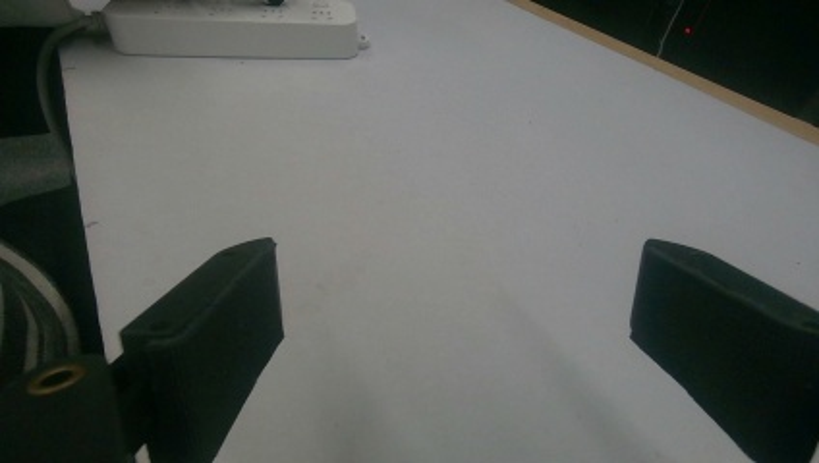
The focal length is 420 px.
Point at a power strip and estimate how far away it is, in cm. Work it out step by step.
Pixel: (167, 27)
Endpoints: (109, 28), (356, 28)
Span in pixels = 356 - 109 = 247 px
Physical span ~ 19.9 cm
Distance from the camera = focal length * physical span / span in pixels = 420 * 19.9 / 247 = 33.8 cm
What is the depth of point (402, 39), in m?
0.436
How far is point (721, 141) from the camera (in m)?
0.346
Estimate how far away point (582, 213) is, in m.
0.258
